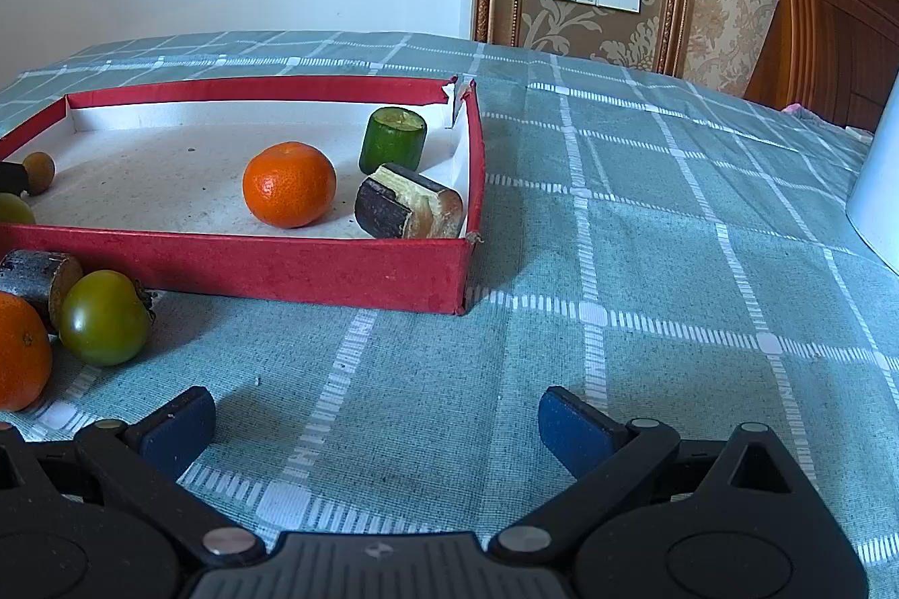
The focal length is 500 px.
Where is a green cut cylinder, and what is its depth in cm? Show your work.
Pixel: (395, 135)
Edge pixels: (364, 136), (422, 149)
Apparent span = √((422 − 364)² + (149 − 136)²) = 59 px
Actual span ≈ 3.2 cm
Depth = focal length × actual span / apparent span = 500 × 3.2 / 59 = 27.1 cm
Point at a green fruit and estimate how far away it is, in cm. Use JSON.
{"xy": [104, 327], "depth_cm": 15.4}
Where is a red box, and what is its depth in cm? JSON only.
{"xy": [148, 138], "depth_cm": 32.5}
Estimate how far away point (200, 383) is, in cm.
16.3
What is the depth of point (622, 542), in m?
0.052
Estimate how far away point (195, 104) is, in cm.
33.7
